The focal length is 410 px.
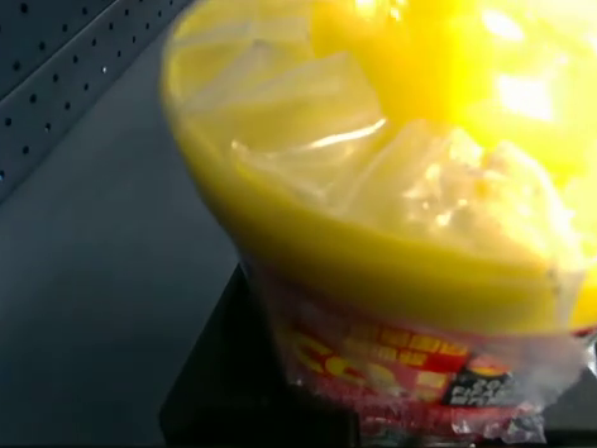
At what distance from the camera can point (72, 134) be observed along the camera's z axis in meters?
0.343

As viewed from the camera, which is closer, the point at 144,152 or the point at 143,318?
the point at 143,318

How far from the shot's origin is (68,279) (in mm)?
262

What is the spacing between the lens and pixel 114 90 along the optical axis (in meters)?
0.380

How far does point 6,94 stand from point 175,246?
0.145 meters

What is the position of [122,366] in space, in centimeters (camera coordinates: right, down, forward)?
(-9.4, 7.7, 22.9)

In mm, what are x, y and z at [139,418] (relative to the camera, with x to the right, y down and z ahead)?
(-79, 98, 213)

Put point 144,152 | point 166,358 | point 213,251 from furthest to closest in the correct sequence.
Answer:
point 144,152
point 213,251
point 166,358

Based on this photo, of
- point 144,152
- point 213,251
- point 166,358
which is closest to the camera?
point 166,358

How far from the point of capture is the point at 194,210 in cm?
29.6

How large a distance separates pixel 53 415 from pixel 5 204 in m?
0.156

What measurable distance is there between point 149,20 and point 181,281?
288mm

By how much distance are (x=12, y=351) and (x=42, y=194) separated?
0.116m

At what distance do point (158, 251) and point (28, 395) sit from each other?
0.100 m

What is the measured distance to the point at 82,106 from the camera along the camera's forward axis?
0.352 meters

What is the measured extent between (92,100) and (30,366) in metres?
0.224

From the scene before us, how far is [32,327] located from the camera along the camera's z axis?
0.796 feet

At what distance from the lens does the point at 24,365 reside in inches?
9.04

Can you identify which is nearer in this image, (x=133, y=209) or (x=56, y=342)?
(x=56, y=342)

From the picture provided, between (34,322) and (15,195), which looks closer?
(34,322)

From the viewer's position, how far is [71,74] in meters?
0.333

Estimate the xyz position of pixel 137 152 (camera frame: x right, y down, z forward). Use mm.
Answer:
(-123, -55, 332)

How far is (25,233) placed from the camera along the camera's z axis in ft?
0.925
